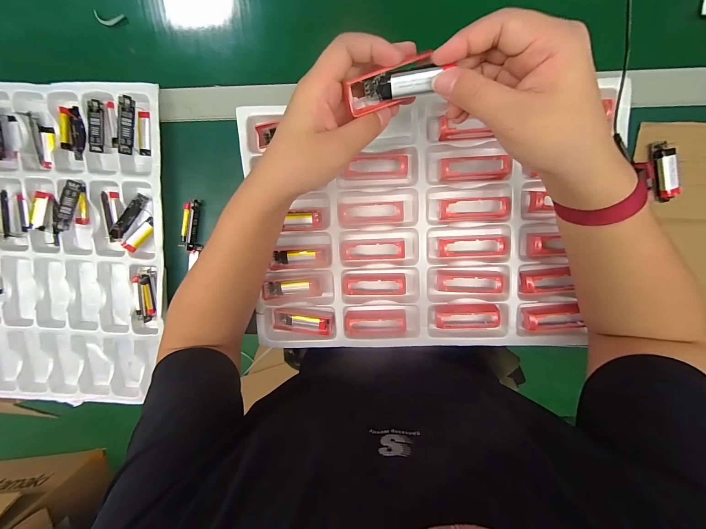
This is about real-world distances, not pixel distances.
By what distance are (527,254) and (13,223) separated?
72.5 centimetres

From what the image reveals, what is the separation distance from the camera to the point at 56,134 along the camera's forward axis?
16.29 inches

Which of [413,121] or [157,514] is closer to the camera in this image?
[157,514]

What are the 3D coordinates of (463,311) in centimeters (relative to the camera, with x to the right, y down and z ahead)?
(14.2, 6.1, 38.7)

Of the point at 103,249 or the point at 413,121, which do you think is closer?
the point at 413,121

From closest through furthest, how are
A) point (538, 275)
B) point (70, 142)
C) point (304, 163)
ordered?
point (304, 163)
point (538, 275)
point (70, 142)

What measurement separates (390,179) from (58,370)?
595mm

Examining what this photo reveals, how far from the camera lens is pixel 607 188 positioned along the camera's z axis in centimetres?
22.0

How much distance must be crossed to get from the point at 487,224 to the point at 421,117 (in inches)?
5.99

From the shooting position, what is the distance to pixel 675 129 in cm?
35.2

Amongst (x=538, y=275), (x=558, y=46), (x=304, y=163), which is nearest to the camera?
(x=558, y=46)

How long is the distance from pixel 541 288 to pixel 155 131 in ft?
1.763

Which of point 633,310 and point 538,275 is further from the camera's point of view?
point 538,275

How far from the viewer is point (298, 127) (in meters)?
0.230

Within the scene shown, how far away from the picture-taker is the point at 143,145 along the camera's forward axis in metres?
0.407

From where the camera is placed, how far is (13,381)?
18.98 inches

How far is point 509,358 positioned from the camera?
531mm

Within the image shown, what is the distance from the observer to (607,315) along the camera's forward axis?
31.5 centimetres

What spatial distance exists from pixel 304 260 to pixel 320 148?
18.5cm

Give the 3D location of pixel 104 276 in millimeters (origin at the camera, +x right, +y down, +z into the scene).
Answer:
(-361, 18, 437)

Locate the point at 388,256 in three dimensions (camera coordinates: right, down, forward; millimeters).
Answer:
(45, -10, 380)

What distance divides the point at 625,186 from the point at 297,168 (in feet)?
0.815

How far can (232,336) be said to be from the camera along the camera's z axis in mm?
358
